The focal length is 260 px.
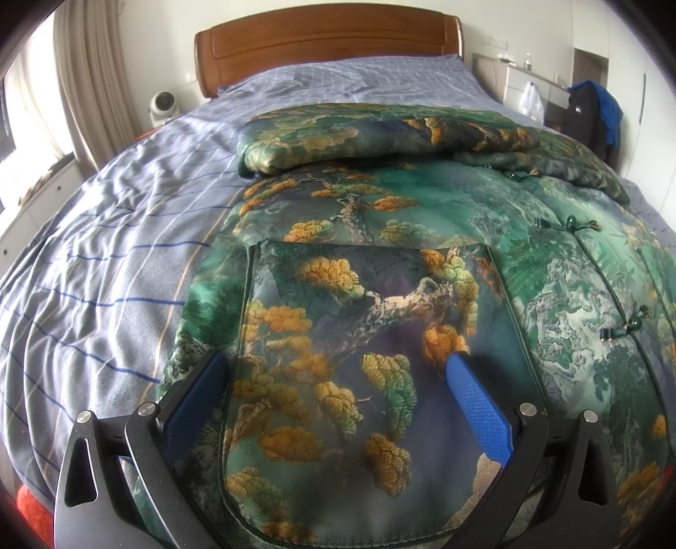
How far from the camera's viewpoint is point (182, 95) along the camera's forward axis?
4.517 feet

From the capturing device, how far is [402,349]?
0.322ft

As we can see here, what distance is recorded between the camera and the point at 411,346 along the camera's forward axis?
9.9 centimetres

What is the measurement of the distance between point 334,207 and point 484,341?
114 millimetres

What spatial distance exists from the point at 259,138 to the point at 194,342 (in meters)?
0.184

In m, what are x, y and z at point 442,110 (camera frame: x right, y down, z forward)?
(0.137, -0.218, 0.264)

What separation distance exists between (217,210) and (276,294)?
14.3 centimetres

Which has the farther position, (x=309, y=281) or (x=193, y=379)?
(x=309, y=281)

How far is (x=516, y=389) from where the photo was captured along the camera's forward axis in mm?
80

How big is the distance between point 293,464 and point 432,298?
88 mm

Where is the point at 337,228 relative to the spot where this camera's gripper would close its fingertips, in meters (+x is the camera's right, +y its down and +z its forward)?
(0.001, -0.064, 0.012)

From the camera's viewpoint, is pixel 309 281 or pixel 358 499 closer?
pixel 358 499

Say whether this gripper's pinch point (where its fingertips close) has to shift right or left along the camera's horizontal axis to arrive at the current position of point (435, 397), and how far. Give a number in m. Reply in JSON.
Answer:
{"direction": "right", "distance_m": 0.037}

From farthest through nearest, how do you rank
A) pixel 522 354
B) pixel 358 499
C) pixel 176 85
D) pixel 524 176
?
pixel 176 85
pixel 524 176
pixel 522 354
pixel 358 499

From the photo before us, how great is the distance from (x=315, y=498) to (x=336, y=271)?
0.096 metres

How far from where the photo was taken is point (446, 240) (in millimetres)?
135

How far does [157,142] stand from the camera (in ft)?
1.596

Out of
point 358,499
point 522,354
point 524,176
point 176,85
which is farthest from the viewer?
point 176,85

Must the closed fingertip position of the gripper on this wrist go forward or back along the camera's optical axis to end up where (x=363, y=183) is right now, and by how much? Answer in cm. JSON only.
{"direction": "forward", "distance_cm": 5.9}

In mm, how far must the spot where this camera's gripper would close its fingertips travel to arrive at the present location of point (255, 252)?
64

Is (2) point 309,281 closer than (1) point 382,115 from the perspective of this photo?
Yes

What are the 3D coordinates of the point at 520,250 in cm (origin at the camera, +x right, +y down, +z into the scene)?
(11.2, -1.8, 13.0)

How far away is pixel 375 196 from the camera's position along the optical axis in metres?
0.172

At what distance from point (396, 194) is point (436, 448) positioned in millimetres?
158

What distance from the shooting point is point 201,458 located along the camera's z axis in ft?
0.231

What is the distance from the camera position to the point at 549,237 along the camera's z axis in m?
0.136

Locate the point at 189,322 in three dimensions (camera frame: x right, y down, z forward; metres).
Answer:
(-0.070, 0.020, 0.110)
